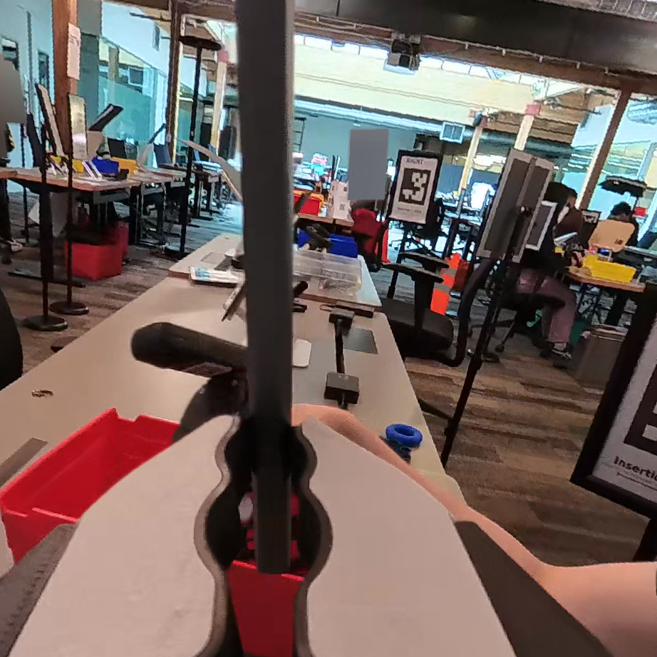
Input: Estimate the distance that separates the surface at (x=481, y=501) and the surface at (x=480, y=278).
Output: 87.6 centimetres
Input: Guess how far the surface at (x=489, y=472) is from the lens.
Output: 258.5 centimetres
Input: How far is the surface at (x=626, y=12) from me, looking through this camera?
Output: 598.0 centimetres
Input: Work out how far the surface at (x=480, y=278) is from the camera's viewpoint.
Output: 239.0 centimetres
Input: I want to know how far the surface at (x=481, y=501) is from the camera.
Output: 229.9 centimetres
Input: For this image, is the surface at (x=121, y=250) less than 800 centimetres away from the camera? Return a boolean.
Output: true
